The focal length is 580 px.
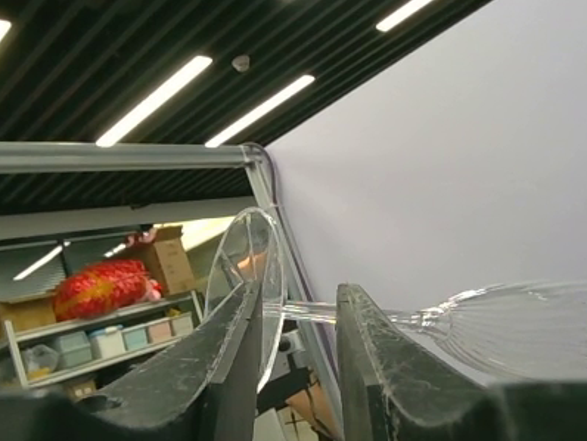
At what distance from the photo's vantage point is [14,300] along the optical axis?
362.9cm

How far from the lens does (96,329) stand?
376.0cm

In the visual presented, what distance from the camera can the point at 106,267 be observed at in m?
3.895

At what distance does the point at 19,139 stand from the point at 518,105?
2870mm

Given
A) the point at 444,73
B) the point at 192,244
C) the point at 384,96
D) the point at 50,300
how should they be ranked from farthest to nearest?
1. the point at 192,244
2. the point at 50,300
3. the point at 384,96
4. the point at 444,73

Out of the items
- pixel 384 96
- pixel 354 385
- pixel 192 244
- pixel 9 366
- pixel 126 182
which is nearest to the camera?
pixel 354 385

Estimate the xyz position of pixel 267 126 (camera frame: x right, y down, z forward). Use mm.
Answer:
(-179, -664, 4096)

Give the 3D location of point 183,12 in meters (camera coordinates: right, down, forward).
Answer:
(-0.479, -0.909, 2.542)

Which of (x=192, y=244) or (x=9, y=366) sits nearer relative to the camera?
(x=9, y=366)

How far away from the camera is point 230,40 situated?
9.682 ft

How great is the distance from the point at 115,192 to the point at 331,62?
68.65 inches

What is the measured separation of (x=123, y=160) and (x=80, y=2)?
170.6cm

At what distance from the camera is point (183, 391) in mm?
79

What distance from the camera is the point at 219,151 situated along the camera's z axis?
3.218 feet

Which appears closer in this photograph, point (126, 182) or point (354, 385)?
point (354, 385)

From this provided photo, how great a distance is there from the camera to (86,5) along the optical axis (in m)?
2.286

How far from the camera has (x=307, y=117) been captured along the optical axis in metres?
4.165

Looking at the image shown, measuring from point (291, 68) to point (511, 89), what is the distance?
9.234 ft

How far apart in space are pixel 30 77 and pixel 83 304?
1.626m

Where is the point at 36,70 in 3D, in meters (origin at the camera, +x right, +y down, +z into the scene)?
(-1.132, -0.663, 2.567)

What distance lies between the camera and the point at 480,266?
0.822 m

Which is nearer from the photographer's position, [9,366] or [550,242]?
[550,242]

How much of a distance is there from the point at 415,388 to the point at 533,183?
753 millimetres
